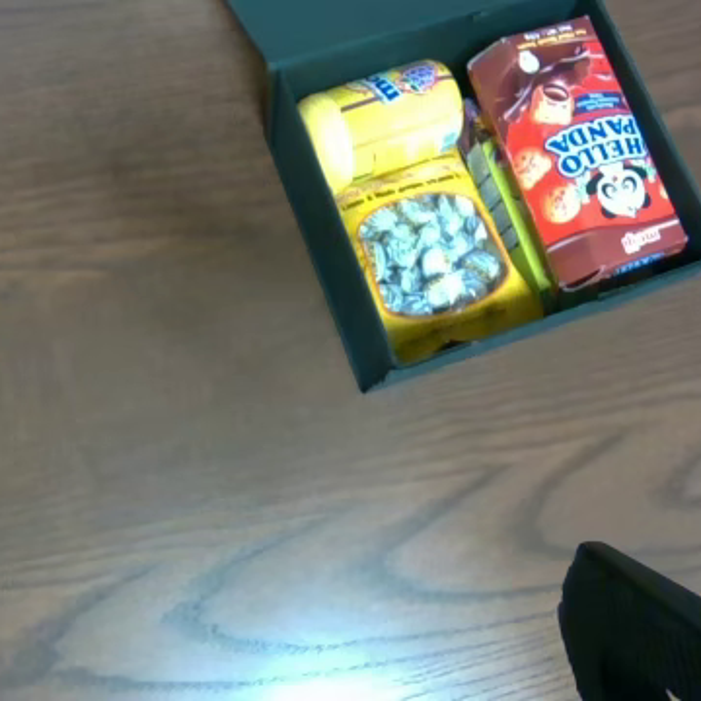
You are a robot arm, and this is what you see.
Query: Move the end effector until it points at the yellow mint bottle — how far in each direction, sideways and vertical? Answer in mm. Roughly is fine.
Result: right: 65 millimeters and up: 33 millimeters
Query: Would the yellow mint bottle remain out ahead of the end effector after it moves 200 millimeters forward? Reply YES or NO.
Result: YES
